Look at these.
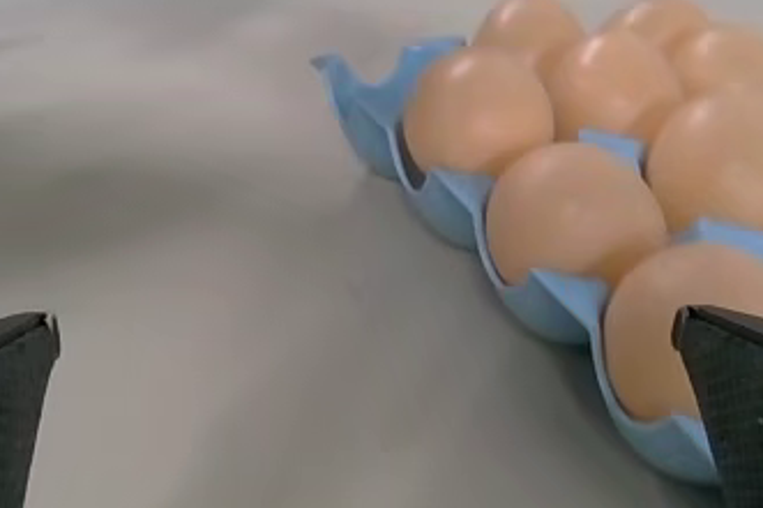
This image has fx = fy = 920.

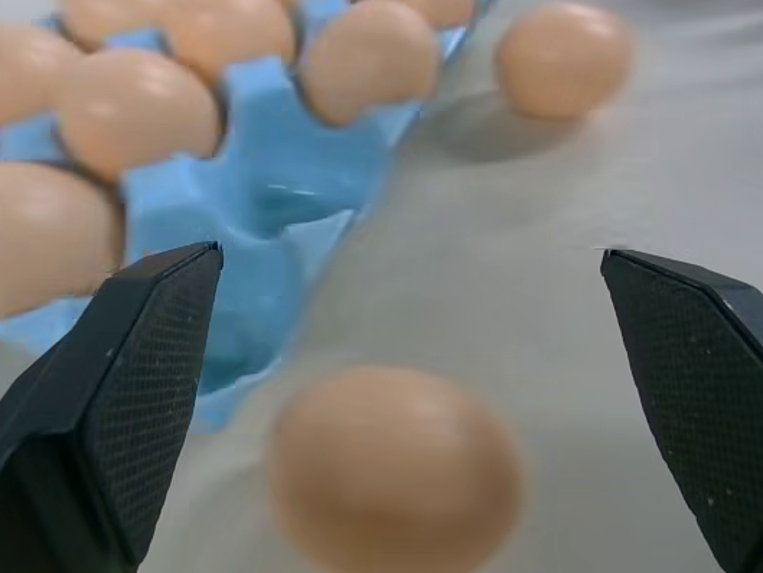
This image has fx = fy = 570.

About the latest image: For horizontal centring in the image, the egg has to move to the left.
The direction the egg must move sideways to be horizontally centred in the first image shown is left.
